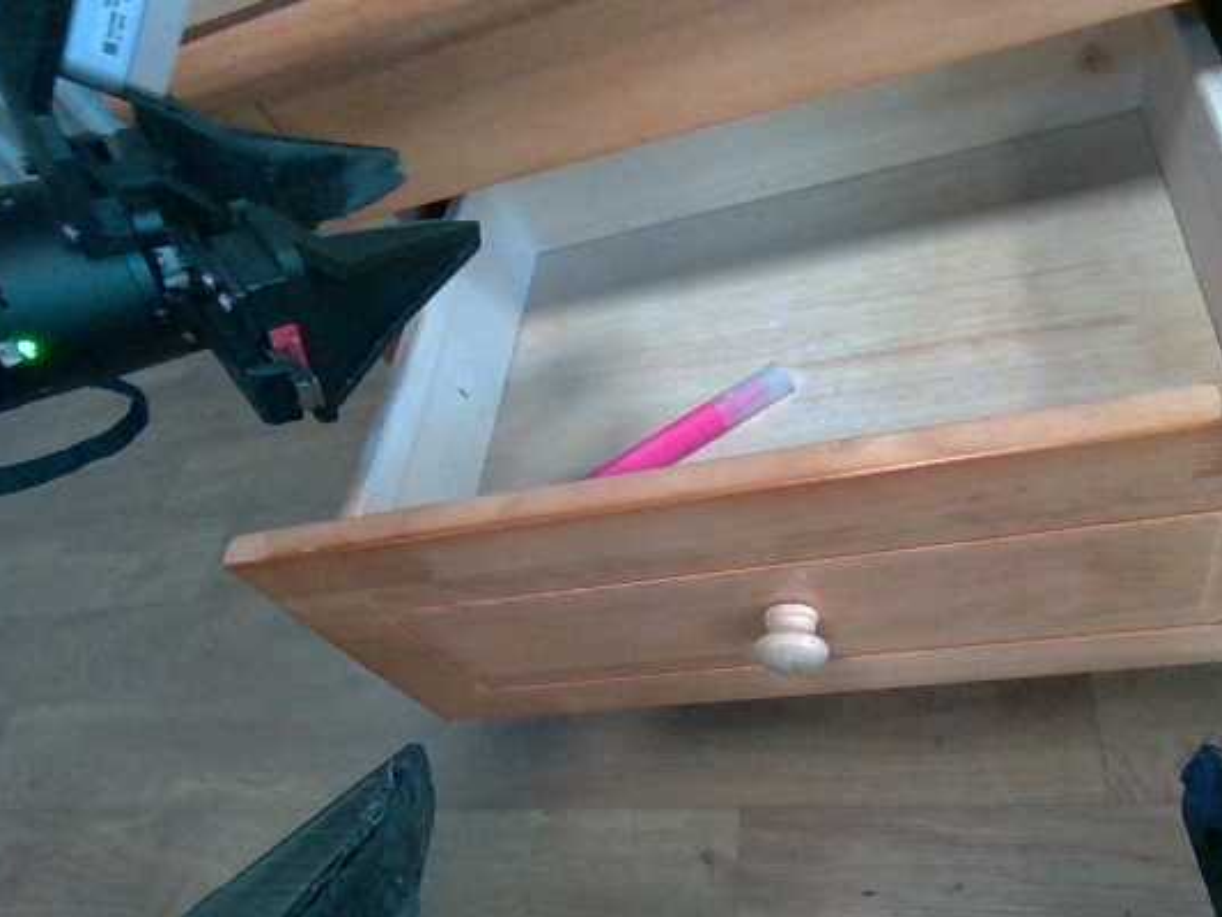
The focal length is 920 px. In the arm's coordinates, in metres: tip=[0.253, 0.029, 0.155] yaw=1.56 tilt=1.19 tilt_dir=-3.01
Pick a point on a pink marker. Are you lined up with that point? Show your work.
Pink marker: pixel (692, 428)
Where the gripper would land if lowered straight down: below the image
Offset right in the image ≈ -0.086 m
Offset up in the image ≈ 0.253 m
Image right, in the arm's axes = (cos(yaw), sin(yaw)) = (cos(1.56), sin(1.56)) = (0.011, 1.000)
Image up, in the arm's axes = (-sin(yaw), cos(yaw)) = (-1.000, 0.011)
Move = offset right * image right + offset up * image up = -0.086 * (0.011, 1.000) + 0.253 * (-1.000, 0.011) = (-0.254, -0.083) m
New position = tip + move = (0.253, 0.029) + (-0.254, -0.083) = (-0.001, -0.054) m
Length of the move = sqrt((-0.254)^2 + (-0.083)^2) = 0.267 m
Lined up (within 0.02 m)? 0.267 >= 0.02, so no
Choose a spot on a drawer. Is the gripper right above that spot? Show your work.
Drawer: pixel (1011, 578)
Where the gripper would land if lowered straight down: below the image
Offset right in the image ≈ 0.034 m
Offset up in the image ≈ 0.126 m
Image right, in the arm's axes = (cos(yaw), sin(yaw)) = (cos(1.56), sin(1.56)) = (0.011, 1.000)
Image up, in the arm's axes = (-sin(yaw), cos(yaw)) = (-1.000, 0.011)
Move = offset right * image right + offset up * image up = 0.034 * (0.011, 1.000) + 0.126 * (-1.000, 0.011) = (-0.126, 0.035) m
New position = tip + move = (0.253, 0.029) + (-0.126, 0.035) = (0.127, 0.064) m
Length of the move = sqrt((-0.126)^2 + 0.035^2) = 0.131 m
Lined up (within 0.02 m)? 0.131 >= 0.02, so no
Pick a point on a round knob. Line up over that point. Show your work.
Round knob: pixel (791, 642)
Where the gripper would land if lowered straight down: below the image
Offset right in the image ≈ -0.038 m
Offset up in the image ≈ 0.117 m
Image right, in the arm's axes = (cos(yaw), sin(yaw)) = (cos(1.56), sin(1.56)) = (0.011, 1.000)
Image up, in the arm's axes = (-sin(yaw), cos(yaw)) = (-1.000, 0.011)
Move = offset right * image right + offset up * image up = -0.038 * (0.011, 1.000) + 0.117 * (-1.000, 0.011) = (-0.117, -0.037) m
New position = tip + move = (0.253, 0.029) + (-0.117, -0.037) = (0.136, -0.008) m
Length of the move = sqrt((-0.117)^2 + (-0.037)^2) = 0.123 m
Already lined up (within 0.02 m)? 0.123 >= 0.02, so no
